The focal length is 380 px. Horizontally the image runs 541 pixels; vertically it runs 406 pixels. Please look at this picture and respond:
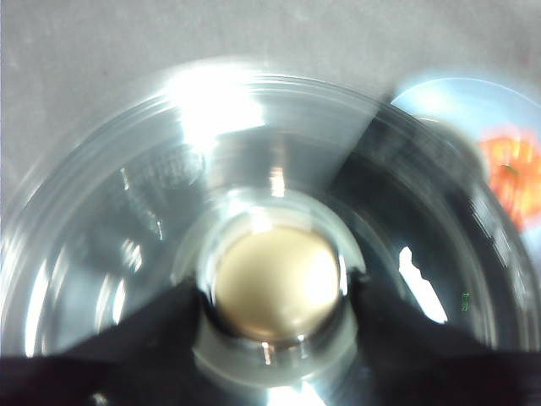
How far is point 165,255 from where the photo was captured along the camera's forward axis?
181 millimetres

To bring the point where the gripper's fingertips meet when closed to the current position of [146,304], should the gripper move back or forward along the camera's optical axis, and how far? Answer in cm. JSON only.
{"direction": "back", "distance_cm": 2.8}

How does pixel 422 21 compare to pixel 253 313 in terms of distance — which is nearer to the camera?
pixel 253 313

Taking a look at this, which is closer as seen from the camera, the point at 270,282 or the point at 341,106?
the point at 270,282

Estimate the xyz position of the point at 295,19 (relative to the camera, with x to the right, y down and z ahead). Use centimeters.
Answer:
(1.9, -19.1, 40.0)

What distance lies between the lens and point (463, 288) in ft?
0.598

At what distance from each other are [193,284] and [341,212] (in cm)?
10.5

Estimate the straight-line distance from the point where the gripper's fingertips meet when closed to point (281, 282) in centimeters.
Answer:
2.0

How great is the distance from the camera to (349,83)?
374 mm

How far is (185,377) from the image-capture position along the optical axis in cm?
11.1

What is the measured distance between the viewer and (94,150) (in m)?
0.183

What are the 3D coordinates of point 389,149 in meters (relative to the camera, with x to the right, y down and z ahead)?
(0.058, -0.028, 0.198)

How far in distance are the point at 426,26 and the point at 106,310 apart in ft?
1.322

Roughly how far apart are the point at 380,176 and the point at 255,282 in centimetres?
10.9

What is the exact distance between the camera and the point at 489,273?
0.183m

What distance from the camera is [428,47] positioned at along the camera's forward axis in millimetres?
394

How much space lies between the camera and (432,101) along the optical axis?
0.368 metres

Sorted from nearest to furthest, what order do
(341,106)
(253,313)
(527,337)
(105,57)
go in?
(253,313) < (527,337) < (341,106) < (105,57)

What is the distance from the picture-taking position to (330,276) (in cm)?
11.5

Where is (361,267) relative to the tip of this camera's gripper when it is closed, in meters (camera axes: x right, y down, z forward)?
(0.039, 0.003, 0.044)

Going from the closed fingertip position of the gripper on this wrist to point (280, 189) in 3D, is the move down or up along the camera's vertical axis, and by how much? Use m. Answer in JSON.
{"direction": "up", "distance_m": 0.035}

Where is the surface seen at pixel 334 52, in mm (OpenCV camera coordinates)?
(58, -152, 387)

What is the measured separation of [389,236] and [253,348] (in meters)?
0.103

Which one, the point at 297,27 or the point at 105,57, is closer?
the point at 105,57

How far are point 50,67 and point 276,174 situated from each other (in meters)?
0.290

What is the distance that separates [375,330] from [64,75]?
375 mm

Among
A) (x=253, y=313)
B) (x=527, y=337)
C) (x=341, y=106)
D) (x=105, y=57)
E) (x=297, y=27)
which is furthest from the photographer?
(x=297, y=27)
